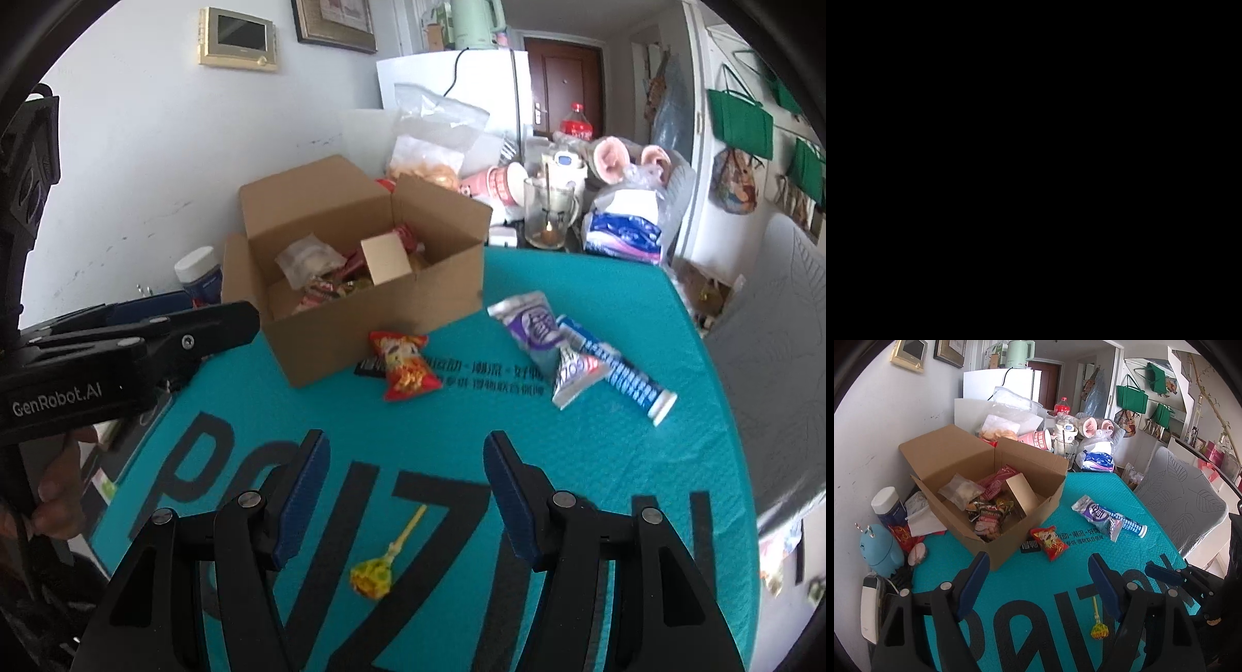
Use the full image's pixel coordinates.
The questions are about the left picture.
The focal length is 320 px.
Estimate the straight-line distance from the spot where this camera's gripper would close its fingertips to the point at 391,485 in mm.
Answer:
114

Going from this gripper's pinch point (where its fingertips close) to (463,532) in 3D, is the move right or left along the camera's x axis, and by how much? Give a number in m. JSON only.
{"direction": "right", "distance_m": 0.038}

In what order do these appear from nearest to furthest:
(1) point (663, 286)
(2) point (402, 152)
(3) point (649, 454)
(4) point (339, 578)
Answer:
(4) point (339, 578), (3) point (649, 454), (1) point (663, 286), (2) point (402, 152)

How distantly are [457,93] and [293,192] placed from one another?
0.728 metres

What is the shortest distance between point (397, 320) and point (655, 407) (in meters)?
0.256

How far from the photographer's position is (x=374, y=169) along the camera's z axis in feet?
2.168

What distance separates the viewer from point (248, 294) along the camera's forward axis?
27.2 cm

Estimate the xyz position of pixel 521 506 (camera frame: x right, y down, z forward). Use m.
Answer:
(0.031, 0.041, 0.074)

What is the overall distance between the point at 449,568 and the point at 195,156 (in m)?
0.676

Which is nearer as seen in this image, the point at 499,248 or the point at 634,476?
the point at 634,476

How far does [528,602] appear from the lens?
0.474 ft

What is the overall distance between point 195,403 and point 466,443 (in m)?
0.300

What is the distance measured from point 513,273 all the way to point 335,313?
0.260 meters

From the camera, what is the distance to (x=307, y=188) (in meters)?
0.478

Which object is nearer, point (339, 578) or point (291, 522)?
point (291, 522)

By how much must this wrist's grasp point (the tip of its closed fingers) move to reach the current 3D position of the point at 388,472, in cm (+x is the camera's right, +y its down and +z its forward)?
(-1.6, 5.4, 10.3)

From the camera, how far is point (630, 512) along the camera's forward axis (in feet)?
0.558

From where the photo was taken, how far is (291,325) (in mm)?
256

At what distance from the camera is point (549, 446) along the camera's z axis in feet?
0.745

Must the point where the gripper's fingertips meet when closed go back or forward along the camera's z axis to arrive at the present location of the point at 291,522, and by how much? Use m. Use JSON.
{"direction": "back", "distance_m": 0.057}

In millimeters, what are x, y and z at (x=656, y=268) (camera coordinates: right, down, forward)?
(388, -129, 369)

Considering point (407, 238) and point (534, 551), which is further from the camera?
point (407, 238)

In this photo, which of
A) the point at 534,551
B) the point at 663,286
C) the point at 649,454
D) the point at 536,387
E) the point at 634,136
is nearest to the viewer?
the point at 534,551

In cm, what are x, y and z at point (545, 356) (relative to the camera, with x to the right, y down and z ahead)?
(12.2, 0.3, 26.2)

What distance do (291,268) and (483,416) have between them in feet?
0.984

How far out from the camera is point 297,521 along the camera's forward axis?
3.00 inches

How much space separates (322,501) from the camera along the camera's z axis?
21.9 centimetres
